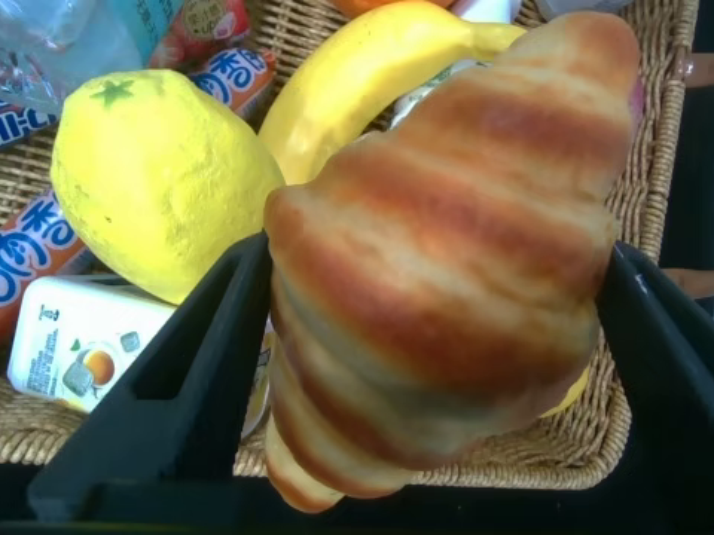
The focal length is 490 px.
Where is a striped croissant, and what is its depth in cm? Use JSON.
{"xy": [442, 283], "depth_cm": 8.5}
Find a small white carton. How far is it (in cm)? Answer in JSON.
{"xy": [72, 345], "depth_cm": 15.8}
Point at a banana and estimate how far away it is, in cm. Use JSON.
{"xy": [368, 67], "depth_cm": 19.4}
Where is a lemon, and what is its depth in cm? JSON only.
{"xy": [161, 177], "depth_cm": 12.4}
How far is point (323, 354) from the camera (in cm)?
9.5
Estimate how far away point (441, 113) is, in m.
0.095
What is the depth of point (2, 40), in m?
0.141
